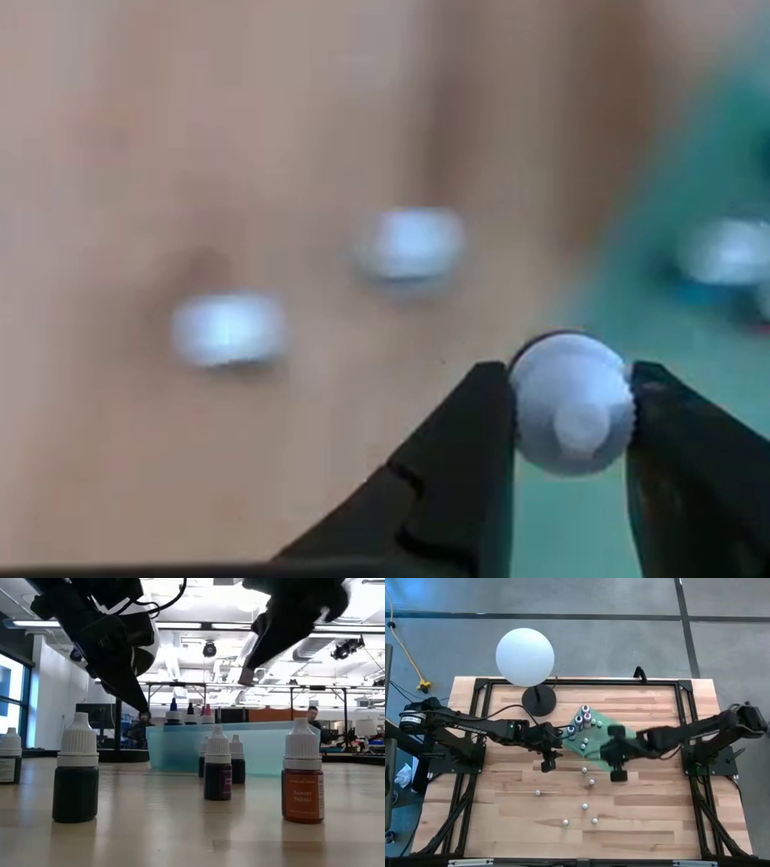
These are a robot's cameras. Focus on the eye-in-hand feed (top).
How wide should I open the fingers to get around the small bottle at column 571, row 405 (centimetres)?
1.4 centimetres
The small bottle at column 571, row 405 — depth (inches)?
3.7 inches
